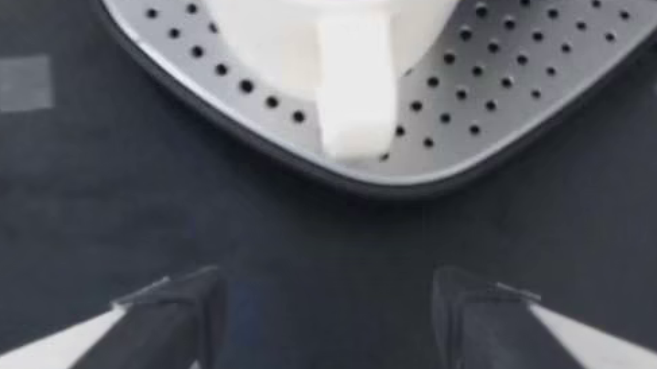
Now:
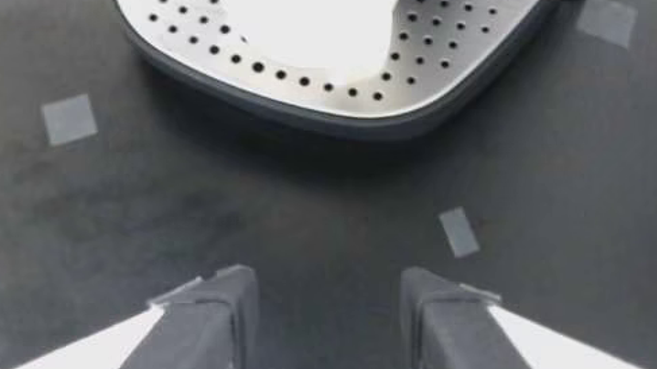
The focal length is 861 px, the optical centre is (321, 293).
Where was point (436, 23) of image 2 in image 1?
[477, 72]
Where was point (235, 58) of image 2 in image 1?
[221, 68]
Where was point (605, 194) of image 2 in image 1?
[630, 311]
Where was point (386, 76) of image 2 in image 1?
[400, 130]
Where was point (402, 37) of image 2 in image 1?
[431, 82]
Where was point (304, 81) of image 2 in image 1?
[298, 116]
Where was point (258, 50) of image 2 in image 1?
[252, 62]
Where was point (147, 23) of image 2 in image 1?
[123, 0]
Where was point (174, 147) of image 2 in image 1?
[139, 146]
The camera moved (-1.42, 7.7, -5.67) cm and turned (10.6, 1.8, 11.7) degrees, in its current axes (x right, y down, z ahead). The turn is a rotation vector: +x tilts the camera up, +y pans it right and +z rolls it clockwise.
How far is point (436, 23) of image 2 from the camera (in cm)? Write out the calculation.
In image 1: (477, 72)
Lens distortion: small
Corrected for the turn = (477, 72) rotated by (-10.6, -1.8, -11.7) degrees = (414, 212)
Shift in y = 212 - 23 = 189 px
Pixels from centre = 212 - 293 = -81 px
Depth = (focal length * move down - pixels from centre * move ahead) / shift = (861 * 7.7 - (-81) * (-5.67)) / 189 = (6629.7 - 459.27) / 189 = 6170.43 / 189 = 32.6 cm
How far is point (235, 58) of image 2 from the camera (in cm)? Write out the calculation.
In image 1: (221, 68)
Lens distortion: small
Corrected for the turn = (221, 68) rotated by (-10.6, -1.8, -11.7) degrees = (170, 257)
Shift in y = 257 - 58 = 199 px
Pixels from centre = 257 - 293 = -36 px
Depth = (focal length * move down - pixels from centre * move ahead) / shift = (861 * 7.7 - (-36) * (-5.67)) / 199 = (6629.7 - 204.12) / 199 = 6425.58 / 199 = 32.3 cm
